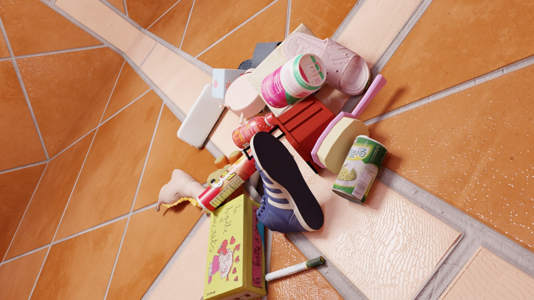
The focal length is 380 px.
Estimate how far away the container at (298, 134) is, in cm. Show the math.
Edge pixels: (267, 127), (319, 172)
True span parallel to the image plane ≈ 15.5 cm
Span in pixels = √((319 - 267)² + (172 - 127)²) = 69 px
Distance from the camera = focal length · true span / span in pixels = 380 · 15.5 / 69 = 85.4 cm
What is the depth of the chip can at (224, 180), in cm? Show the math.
Edge pixels: (202, 207), (253, 156)
True span parallel to the image plane ≈ 17.6 cm
Span in pixels = √((253 - 202)² + (207 - 156)²) = 72 px
Distance from the camera = focal length · true span / span in pixels = 380 · 17.6 / 72 = 92.9 cm
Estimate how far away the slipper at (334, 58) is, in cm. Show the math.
Edge pixels: (289, 35), (367, 84)
True span parallel to the image plane ≈ 21.7 cm
Span in pixels = √((367 - 289)² + (84 - 35)²) = 92 px
Distance from the camera = focal length · true span / span in pixels = 380 · 21.7 / 92 = 89.6 cm
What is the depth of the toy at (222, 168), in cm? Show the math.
Edge pixels: (224, 155), (224, 203)
True span parallel to the image plane ≈ 12.8 cm
Span in pixels = 203 - 155 = 48 px
Distance from the camera = focal length · true span / span in pixels = 380 · 12.8 / 48 = 101.3 cm
